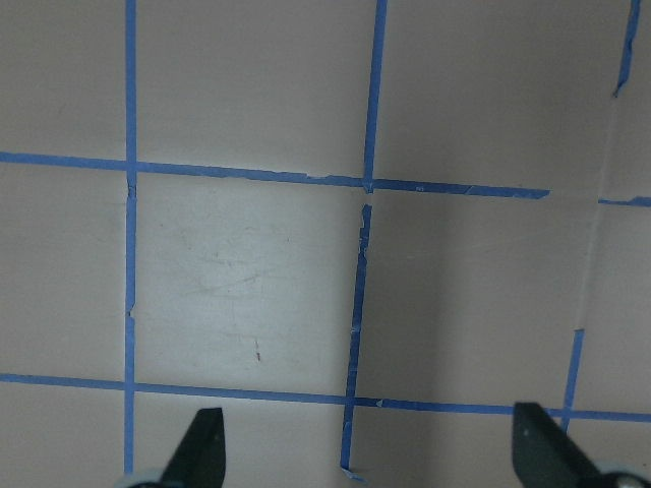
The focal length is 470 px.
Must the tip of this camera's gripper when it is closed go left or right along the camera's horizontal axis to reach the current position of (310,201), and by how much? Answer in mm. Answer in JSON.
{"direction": "left", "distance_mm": 30}

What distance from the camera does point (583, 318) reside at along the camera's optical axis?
505mm

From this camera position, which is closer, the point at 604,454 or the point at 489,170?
the point at 489,170

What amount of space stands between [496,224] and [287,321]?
242mm

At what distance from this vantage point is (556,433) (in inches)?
4.86

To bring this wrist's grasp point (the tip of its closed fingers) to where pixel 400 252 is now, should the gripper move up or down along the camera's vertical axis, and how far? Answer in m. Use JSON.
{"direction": "up", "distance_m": 0.050}

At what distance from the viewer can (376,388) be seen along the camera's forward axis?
518mm

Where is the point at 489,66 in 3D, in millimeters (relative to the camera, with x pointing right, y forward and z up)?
(158, 462, 176)

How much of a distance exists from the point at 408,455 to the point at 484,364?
135 millimetres

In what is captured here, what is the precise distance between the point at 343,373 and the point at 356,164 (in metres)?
0.23

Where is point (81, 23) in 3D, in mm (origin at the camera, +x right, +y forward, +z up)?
(-238, 454, 215)

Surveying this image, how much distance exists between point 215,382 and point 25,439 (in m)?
0.23

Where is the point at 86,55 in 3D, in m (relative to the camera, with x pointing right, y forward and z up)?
(-0.235, 0.459, 0.186)

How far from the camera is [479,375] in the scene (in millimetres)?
516

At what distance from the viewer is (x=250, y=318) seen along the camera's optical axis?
1.654ft

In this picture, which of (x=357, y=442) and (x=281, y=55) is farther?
(x=357, y=442)

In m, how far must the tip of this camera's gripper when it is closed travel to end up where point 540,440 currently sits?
0.06

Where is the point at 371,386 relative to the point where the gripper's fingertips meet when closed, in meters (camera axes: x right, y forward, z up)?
(0.035, 0.357, -0.097)

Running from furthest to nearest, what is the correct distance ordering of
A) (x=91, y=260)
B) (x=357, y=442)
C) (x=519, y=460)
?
(x=357, y=442), (x=91, y=260), (x=519, y=460)

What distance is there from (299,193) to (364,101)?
112 mm

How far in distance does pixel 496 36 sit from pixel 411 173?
0.504 feet

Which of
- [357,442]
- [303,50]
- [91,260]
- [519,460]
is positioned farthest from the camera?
[357,442]

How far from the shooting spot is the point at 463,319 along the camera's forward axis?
50.5cm

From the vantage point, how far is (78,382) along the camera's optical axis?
516 millimetres

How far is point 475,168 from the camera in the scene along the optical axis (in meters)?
0.48

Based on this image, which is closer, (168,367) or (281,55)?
(281,55)

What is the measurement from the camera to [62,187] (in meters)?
0.48
